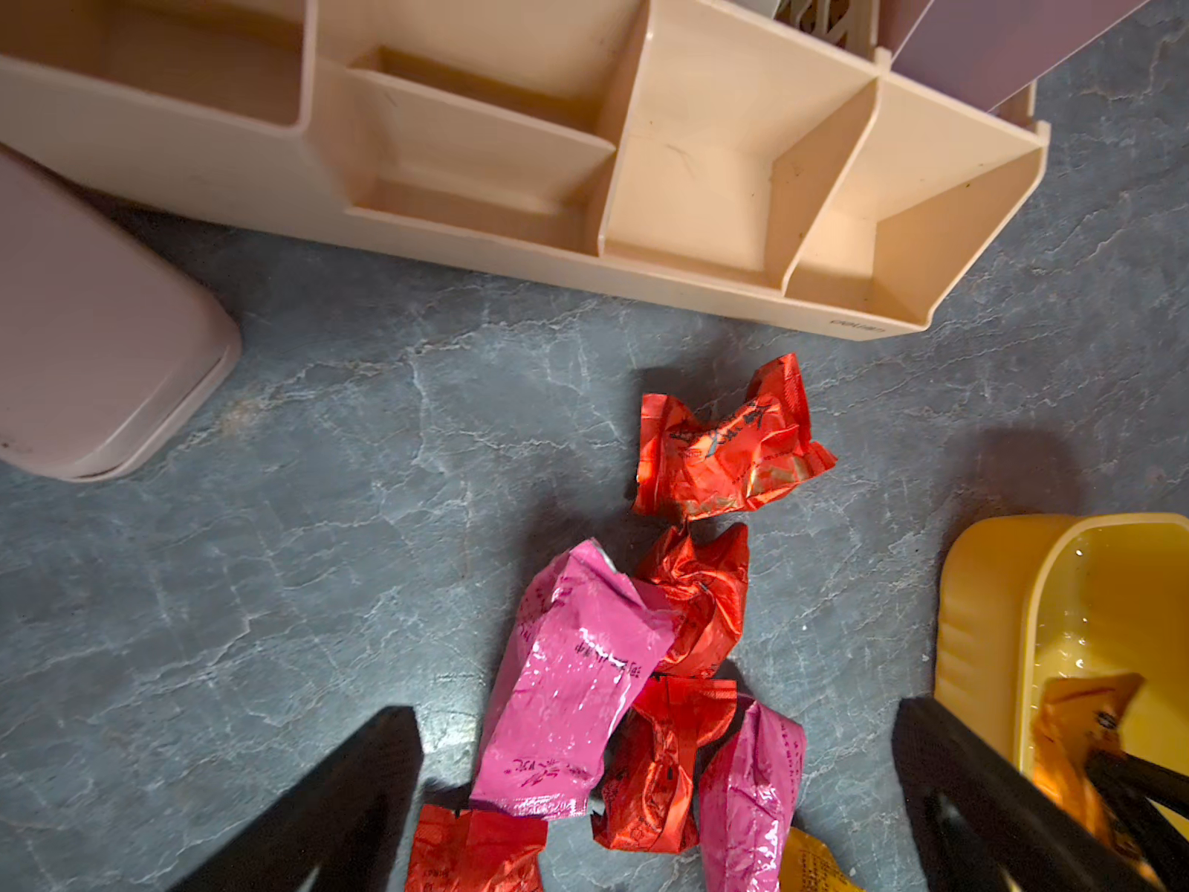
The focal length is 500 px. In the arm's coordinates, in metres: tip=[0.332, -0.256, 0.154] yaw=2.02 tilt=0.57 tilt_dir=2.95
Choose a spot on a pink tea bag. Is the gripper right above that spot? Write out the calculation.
Pink tea bag: at (586, 648)
Where the gripper would land: (567, 583)
Offset right in the image: about 0.006 m
Offset up in the image: about -0.022 m
Image right, in the arm's axes = (cos(yaw), sin(yaw)) = (cos(2.02), sin(2.02)) = (-0.434, 0.901)
Image up, in the arm's axes = (-sin(yaw), cos(yaw)) = (-0.901, -0.434)
Move = offset right * image right + offset up * image up = 0.006 * (-0.434, 0.901) + (-0.022) * (-0.901, -0.434) = (0.017, 0.015) m
Target = tip + move = (0.332, -0.256) + (0.017, 0.015) = (0.349, -0.241) m
Distance to move = sqrt(0.017^2 + 0.015^2) = 0.023 m
Lined up (within 0.02 m)? 0.023 >= 0.02, so no
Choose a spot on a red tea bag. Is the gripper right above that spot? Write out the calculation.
Red tea bag: at (730, 466)
Where the gripper would land: (567, 583)
Offset right in the image: about 0.073 m
Offset up in the image: about 0.037 m
Image right, in the arm's axes = (cos(yaw), sin(yaw)) = (cos(2.02), sin(2.02)) = (-0.434, 0.901)
Image up, in the arm's axes = (-sin(yaw), cos(yaw)) = (-0.901, -0.434)
Move = offset right * image right + offset up * image up = 0.073 * (-0.434, 0.901) + 0.037 * (-0.901, -0.434) = (-0.065, 0.050) m
Target = tip + move = (0.332, -0.256) + (-0.065, 0.050) = (0.267, -0.206) m
Distance to move = sqrt((-0.065)^2 + 0.050^2) = 0.082 m
Lined up (within 0.02 m)? 0.082 >= 0.02, so no
